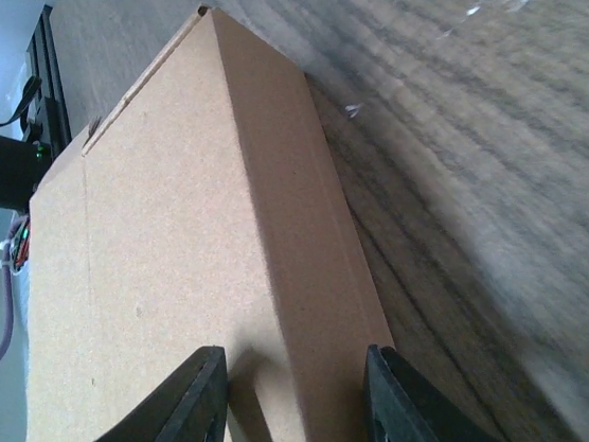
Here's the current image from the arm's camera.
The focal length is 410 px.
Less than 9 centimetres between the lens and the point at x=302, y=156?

no

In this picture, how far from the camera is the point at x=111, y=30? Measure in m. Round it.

~0.34 metres

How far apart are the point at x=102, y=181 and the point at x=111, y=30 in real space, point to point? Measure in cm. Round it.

~24 centimetres

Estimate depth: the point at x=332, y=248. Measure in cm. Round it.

~12 centimetres

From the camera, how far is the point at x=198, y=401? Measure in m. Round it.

~0.07 metres

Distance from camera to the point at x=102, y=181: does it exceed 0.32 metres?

no

